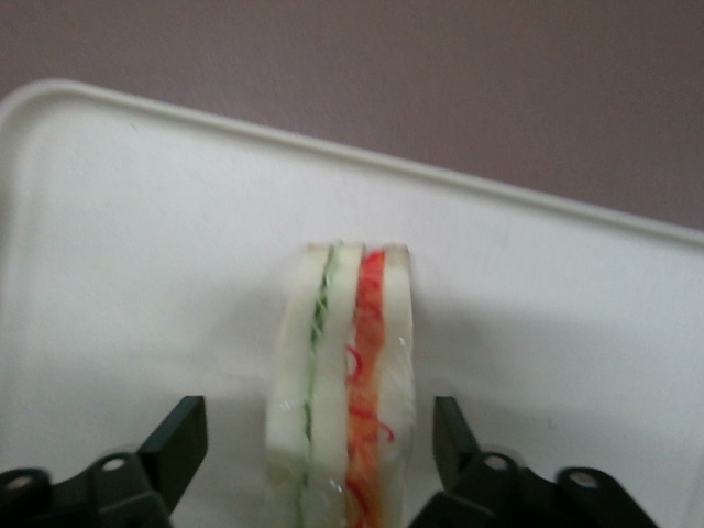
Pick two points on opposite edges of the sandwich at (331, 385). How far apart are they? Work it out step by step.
Real size ≈ 5.0 cm
Edges: (271, 383), (414, 389)
Size in the image = sqrt((414 - 271)^2 + (389 - 383)^2) = 143 px
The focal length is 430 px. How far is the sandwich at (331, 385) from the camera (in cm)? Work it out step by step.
Depth = focal length * real size / size in the image = 430 * 5.0 / 143 = 15.0 cm
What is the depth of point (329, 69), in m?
0.192
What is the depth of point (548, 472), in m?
0.214
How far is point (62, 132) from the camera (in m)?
0.189
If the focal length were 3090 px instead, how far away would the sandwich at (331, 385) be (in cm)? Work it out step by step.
Depth = focal length * real size / size in the image = 3090 * 5.0 / 143 = 108.0 cm
